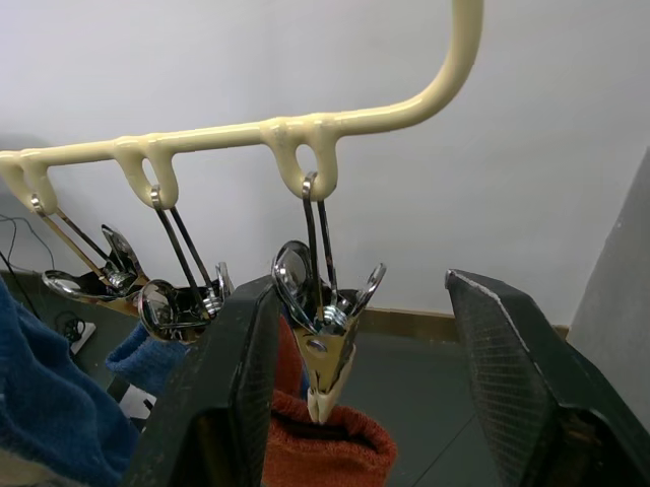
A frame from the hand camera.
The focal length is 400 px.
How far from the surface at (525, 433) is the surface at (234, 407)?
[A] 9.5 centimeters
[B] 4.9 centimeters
[B] 4.9 centimeters
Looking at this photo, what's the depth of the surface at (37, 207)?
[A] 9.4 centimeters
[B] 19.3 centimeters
[B] 19.3 centimeters
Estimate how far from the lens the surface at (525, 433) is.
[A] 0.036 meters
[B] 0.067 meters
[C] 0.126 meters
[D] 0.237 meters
[B] 0.067 meters
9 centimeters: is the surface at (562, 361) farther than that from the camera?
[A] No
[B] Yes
[A] No
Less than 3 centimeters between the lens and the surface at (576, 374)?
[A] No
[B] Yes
[A] No
